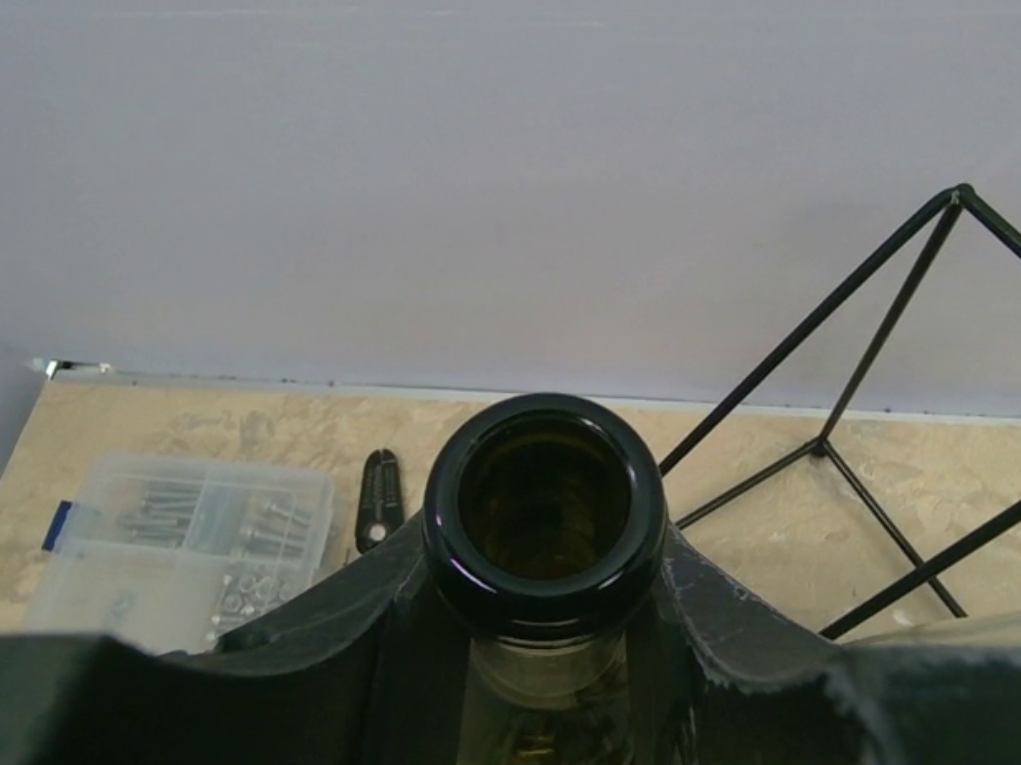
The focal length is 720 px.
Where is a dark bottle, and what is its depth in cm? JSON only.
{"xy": [542, 496], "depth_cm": 12.9}
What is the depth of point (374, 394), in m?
0.44
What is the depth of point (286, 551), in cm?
35.9
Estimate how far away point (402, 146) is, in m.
0.28
